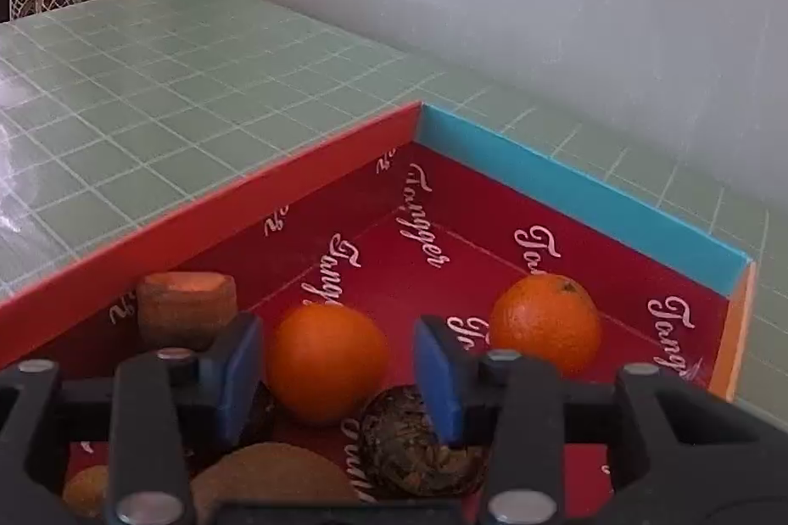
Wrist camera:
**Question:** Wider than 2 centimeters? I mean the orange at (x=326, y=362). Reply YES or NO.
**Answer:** YES.

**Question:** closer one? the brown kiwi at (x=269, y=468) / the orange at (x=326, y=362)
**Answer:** brown kiwi

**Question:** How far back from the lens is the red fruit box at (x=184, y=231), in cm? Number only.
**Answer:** 19.3

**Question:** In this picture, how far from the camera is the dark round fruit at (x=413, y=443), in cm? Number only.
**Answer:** 16.6

